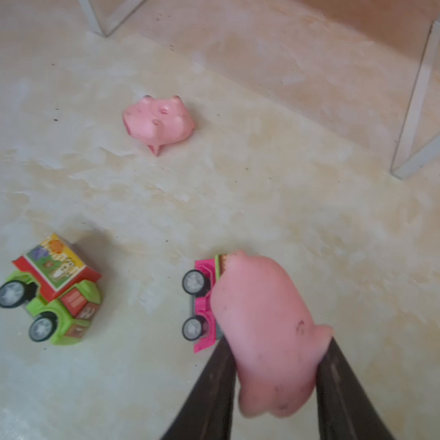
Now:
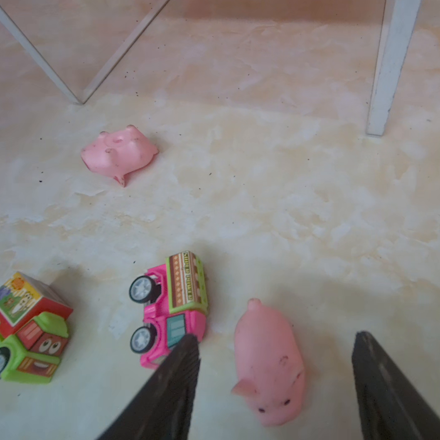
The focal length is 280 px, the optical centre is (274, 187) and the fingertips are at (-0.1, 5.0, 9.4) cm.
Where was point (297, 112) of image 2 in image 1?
[334, 129]
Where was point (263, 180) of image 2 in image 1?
[296, 191]
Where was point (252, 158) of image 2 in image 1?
[288, 164]
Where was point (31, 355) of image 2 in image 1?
[75, 321]
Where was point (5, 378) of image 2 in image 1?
[51, 342]
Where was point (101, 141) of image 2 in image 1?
[146, 107]
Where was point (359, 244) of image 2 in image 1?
[369, 273]
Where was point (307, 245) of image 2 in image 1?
[328, 263]
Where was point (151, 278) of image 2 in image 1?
[203, 274]
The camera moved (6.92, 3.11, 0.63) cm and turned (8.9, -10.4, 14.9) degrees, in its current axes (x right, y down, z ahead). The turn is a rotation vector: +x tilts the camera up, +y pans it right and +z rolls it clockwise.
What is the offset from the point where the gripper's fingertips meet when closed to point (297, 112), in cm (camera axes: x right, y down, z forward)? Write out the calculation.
In image 1: (334, 129)
Lens distortion: small
With the camera's turn undone = (334, 129) rotated by (-8.9, 10.4, -14.9) degrees = (375, 151)
Parallax in x = 375 - 297 = 78 px
Pixels from centre = 375 - 274 = 101 px
Depth = (focal length · move right - pixels from centre · move ahead) / parallax = (280 · 6.92 - 101 · 0.63) / 78 = (1937.6 - 63.63) / 78 = 1873.97 / 78 = 24.0 cm
Right of the camera ≈ 1.9 cm
Down from the camera ≈ -6.0 cm
From the fingertips = (right, down, depth) - fingertips = (1.9, -6.0, 24.0) - (-0.1, 5.0, 9.4) = (2.0, -11.0, 14.6) cm
Between the fingers? no
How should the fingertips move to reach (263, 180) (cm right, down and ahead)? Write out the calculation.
In image 1: (296, 191)
Lens distortion: small
With the camera's turn undone = (296, 191) rotated by (-8.9, 10.4, -14.9) degrees = (355, 222)
Parallax in x = 355 - 263 = 92 px
Pixels from centre = 355 - 274 = 81 px
Depth = (focal length · move right - pixels from centre · move ahead) / parallax = (280 · 6.92 - 81 · 0.63) / 92 = (1937.6 - 51.03) / 92 = 1886.57 / 92 = 20.5 cm
Right of the camera = (x - centre x) · depth / focal length = (263 - 274) · 20.5 / 280 = -0.8 cm
Down from the camera = (y - centre y) · depth / focal length = (180 - 187) · 20.5 / 280 = -0.5 cm
From the fingertips = (right, down, depth) - fingertips = (-0.8, -0.5, 20.5) - (-0.1, 5.0, 9.4) = (-0.7, -5.5, 11.1) cm
Between the fingers? no
